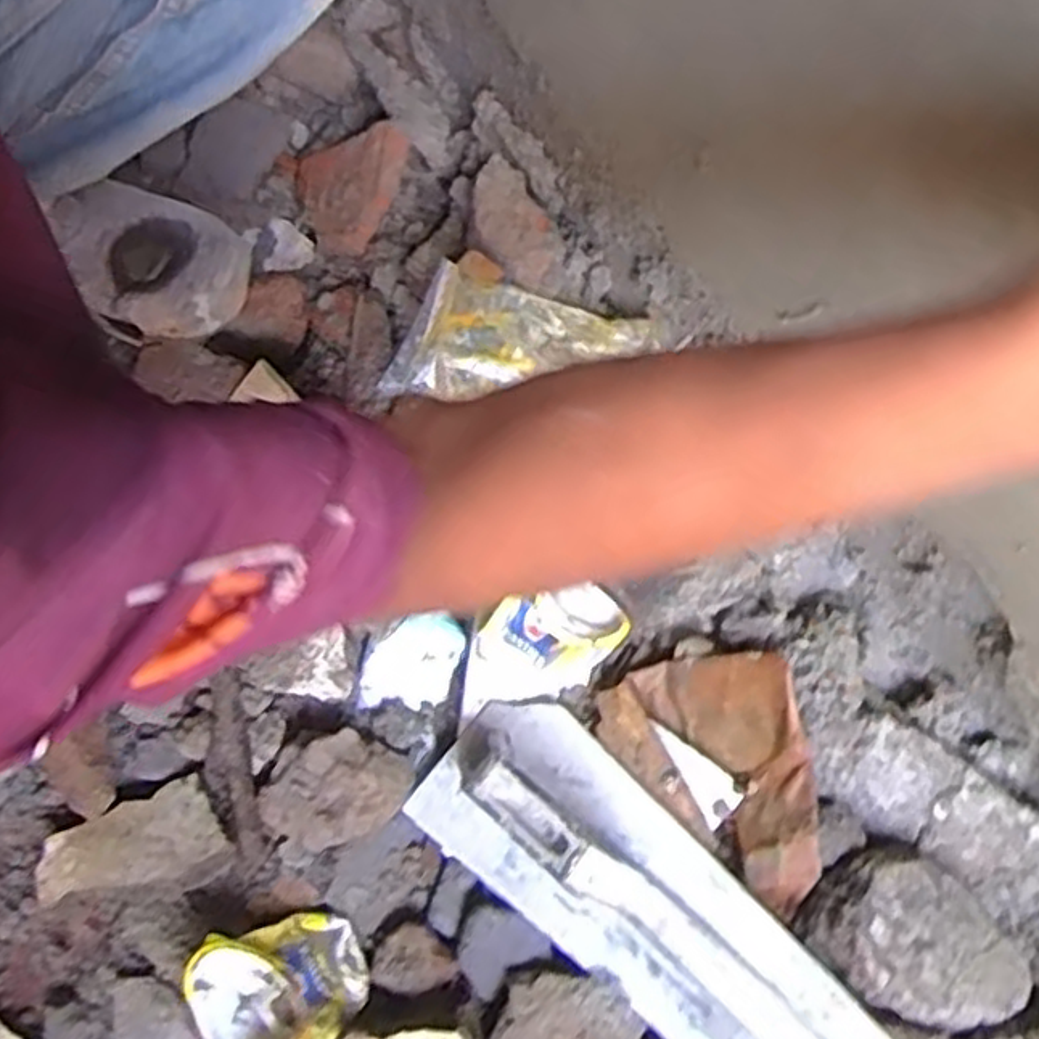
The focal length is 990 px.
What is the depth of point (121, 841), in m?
0.570
